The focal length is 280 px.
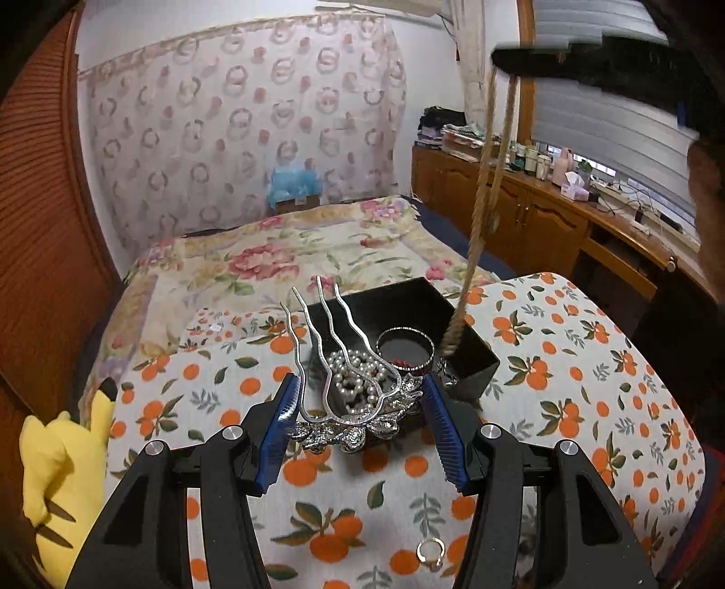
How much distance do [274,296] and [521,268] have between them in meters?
1.31

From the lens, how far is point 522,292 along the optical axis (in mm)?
361

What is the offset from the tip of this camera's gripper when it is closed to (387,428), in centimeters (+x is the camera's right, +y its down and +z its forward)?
(1.2, 2.0, -1.1)

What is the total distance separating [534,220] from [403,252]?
0.80 metres

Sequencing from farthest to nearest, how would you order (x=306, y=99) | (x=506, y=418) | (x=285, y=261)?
(x=306, y=99) → (x=285, y=261) → (x=506, y=418)

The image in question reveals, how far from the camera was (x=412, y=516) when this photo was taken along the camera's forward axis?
16.2 cm

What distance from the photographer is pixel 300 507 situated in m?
0.17

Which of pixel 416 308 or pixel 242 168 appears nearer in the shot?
pixel 416 308

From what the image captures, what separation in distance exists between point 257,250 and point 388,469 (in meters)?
1.04

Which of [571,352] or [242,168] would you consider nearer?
[571,352]

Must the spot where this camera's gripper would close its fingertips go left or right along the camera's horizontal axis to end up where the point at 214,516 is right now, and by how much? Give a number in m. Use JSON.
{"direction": "left", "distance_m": 0.034}

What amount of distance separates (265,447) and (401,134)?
233.5 centimetres

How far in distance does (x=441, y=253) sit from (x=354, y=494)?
0.96 metres

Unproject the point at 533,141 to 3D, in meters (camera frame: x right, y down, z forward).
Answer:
(1.193, -1.167, 1.420)

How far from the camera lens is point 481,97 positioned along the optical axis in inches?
58.23

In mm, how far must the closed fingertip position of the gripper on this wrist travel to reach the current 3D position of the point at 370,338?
165

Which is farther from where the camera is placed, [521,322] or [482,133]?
[482,133]

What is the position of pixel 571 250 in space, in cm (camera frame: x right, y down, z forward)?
(100.1, -27.7, 104.3)

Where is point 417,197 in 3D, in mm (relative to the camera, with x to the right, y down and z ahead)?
(462, -930, 2184)

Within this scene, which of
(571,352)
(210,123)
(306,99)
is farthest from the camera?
(306,99)

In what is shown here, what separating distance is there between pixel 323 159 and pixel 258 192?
530 mm

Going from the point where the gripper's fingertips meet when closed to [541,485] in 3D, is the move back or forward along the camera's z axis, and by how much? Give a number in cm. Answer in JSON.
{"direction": "back", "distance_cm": 7.2}

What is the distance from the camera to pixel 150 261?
3.141ft

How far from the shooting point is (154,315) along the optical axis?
70.4 cm

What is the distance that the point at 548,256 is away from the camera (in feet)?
3.90

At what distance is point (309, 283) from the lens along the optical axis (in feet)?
2.84

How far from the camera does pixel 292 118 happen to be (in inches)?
61.06
